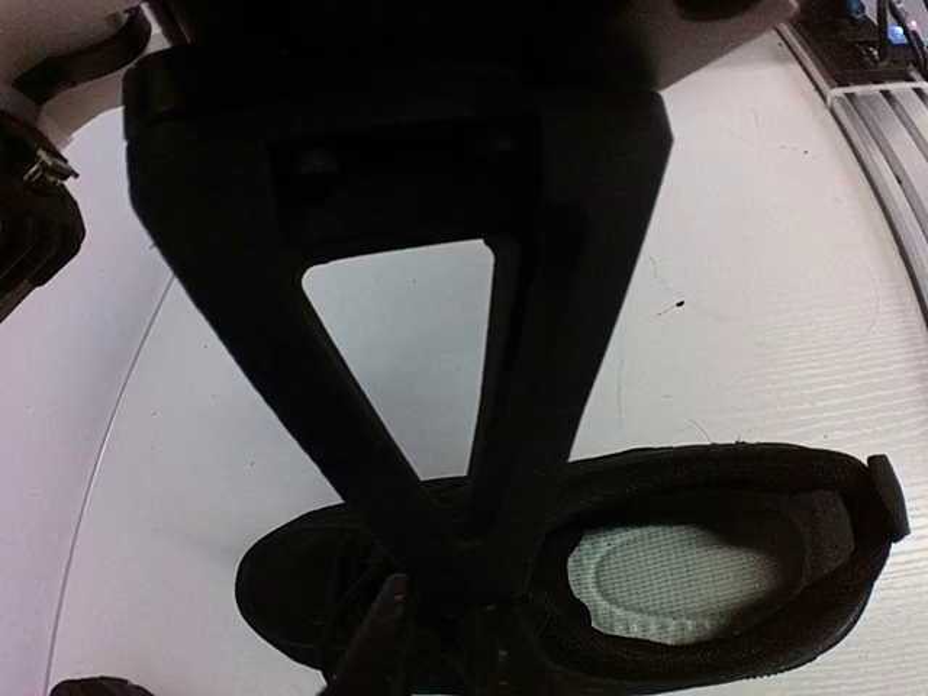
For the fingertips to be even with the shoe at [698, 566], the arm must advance 1.2 in.
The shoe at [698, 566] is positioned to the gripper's right.
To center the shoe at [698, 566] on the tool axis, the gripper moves 3.2 in to the right and 1.6 in down.
